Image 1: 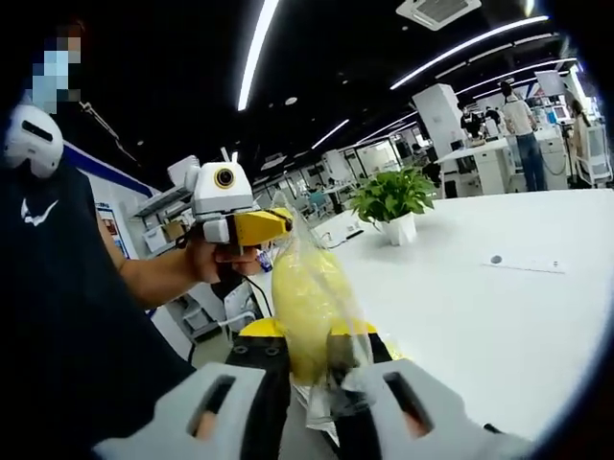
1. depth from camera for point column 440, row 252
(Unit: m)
0.59
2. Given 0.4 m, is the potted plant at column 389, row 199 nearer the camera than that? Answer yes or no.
No.
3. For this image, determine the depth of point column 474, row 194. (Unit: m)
2.60
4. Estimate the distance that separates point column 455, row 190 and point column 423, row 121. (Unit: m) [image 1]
2.79
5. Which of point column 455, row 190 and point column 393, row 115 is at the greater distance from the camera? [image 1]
point column 393, row 115
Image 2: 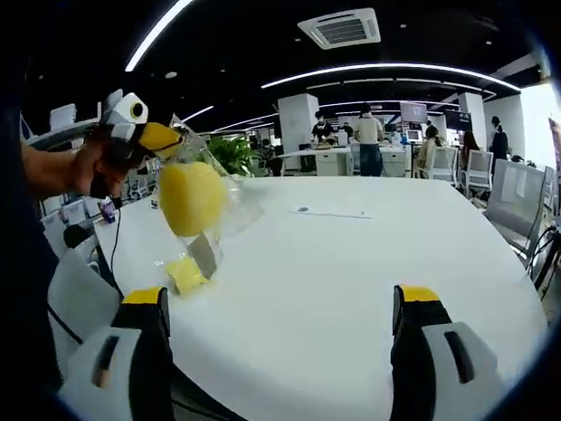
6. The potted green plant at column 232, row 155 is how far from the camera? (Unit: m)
0.85
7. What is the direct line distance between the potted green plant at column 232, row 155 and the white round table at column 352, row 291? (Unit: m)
0.77
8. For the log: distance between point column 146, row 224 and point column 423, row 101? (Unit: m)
7.71
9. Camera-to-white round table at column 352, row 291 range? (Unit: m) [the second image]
0.29
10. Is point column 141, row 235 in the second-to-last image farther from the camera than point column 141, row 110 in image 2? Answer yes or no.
Yes.
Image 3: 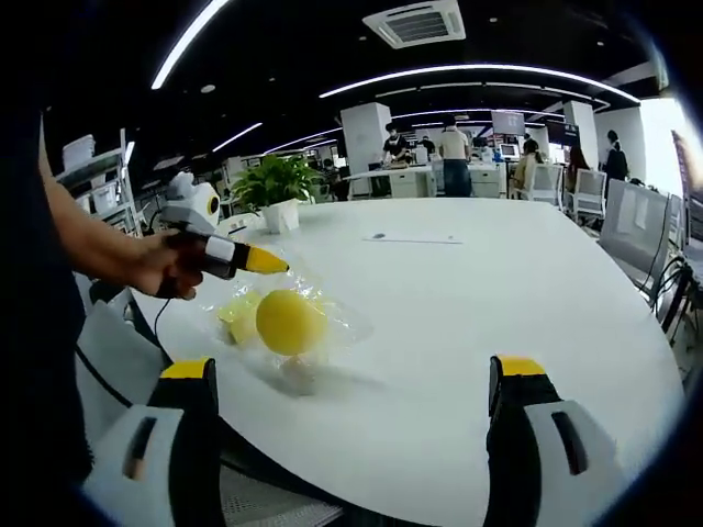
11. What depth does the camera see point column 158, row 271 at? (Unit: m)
0.20
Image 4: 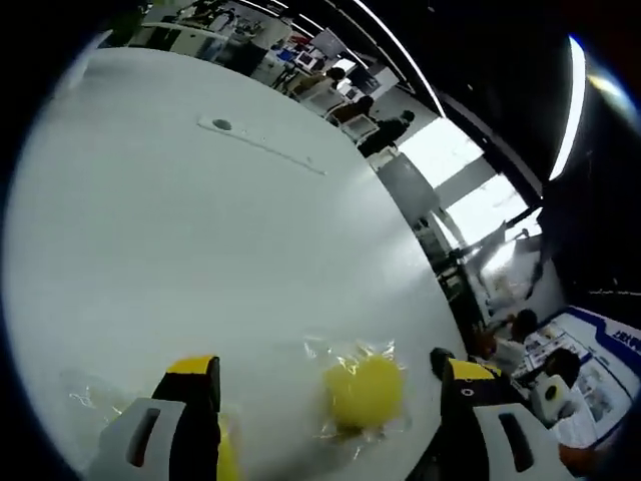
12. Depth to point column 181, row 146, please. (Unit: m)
0.19
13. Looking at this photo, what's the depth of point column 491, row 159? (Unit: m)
3.32
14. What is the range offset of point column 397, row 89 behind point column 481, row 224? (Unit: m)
0.89
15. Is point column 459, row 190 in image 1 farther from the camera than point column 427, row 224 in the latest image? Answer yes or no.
Yes.
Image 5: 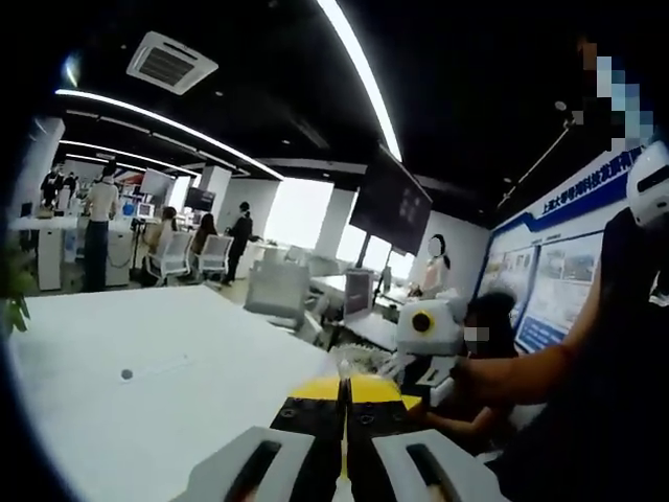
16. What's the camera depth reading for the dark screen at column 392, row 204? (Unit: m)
0.89
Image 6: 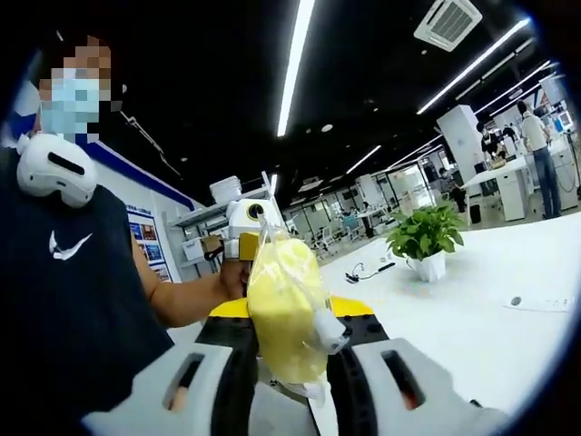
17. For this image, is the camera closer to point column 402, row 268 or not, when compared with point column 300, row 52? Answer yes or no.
Yes.
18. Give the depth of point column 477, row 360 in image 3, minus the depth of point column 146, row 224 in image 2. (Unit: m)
-0.53
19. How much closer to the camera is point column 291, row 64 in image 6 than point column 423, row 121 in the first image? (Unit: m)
3.05
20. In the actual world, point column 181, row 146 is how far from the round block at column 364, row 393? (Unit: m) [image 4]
0.34
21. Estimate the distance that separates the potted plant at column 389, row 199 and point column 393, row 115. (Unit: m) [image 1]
5.97
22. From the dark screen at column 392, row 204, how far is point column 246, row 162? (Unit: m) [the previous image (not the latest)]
5.58
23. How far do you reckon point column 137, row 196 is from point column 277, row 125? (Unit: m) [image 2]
4.89
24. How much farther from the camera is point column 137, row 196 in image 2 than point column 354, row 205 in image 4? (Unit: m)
3.84
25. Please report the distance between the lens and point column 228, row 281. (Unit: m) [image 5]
3.41
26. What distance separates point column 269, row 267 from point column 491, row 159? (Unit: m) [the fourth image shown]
5.30
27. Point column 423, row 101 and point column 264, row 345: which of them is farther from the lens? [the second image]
point column 423, row 101
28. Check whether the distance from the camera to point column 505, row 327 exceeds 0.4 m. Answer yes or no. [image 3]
No.
